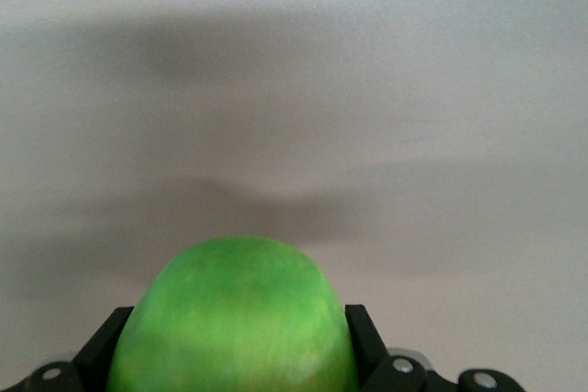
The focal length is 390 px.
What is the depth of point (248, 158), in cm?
22.2
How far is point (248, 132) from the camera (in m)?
0.215
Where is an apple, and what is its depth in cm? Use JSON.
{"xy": [238, 328], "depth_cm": 10.8}
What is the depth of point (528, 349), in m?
0.279
